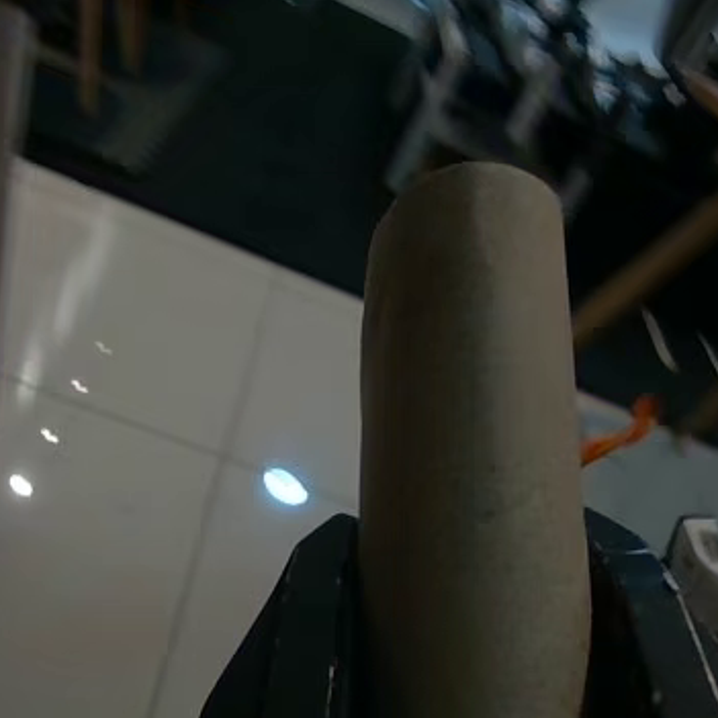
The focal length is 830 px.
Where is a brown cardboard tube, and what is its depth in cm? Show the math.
Pixel: (471, 508)
Edges: (361, 540), (584, 540)
Size in pixels = 584 - 361 = 223 px
Actual size ~ 2.2 cm
Distance = focal length * actual size / size in pixels = 830 * 2.2 / 223 = 8.2 cm
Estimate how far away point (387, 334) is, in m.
0.092
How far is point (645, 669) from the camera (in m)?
0.071
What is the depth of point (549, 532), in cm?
7.7
